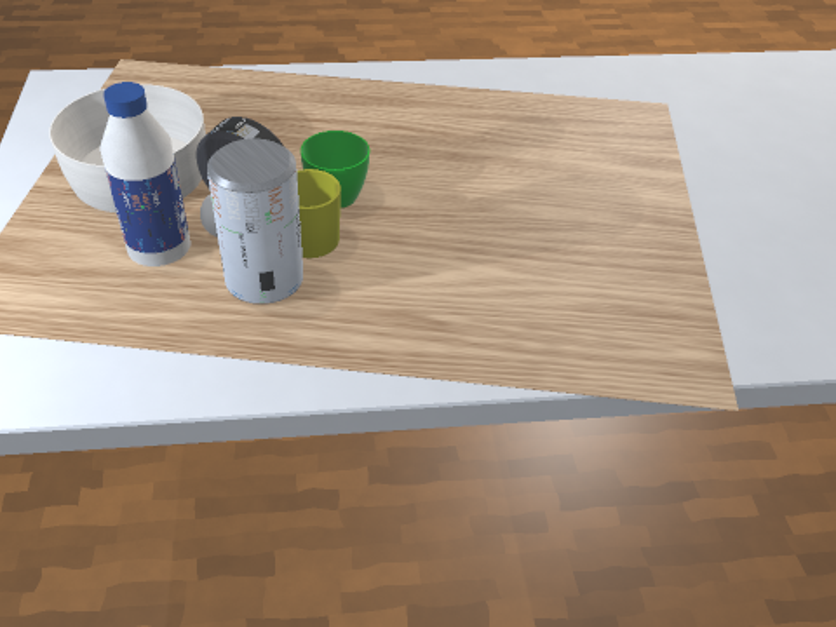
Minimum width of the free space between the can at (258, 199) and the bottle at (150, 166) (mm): 46 mm
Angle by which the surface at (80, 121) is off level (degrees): 86°
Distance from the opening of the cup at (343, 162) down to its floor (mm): 50 mm
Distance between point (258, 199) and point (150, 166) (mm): 104 mm
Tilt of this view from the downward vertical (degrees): 45°
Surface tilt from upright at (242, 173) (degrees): 90°
